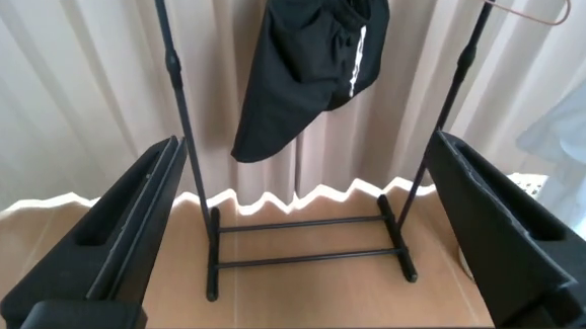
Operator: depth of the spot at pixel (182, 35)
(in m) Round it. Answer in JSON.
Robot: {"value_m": 1.0}
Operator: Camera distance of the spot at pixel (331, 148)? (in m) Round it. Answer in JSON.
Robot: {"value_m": 1.4}
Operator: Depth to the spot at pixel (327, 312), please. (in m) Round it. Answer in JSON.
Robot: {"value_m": 1.2}
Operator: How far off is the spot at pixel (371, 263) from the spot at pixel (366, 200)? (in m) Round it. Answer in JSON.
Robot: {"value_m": 0.3}
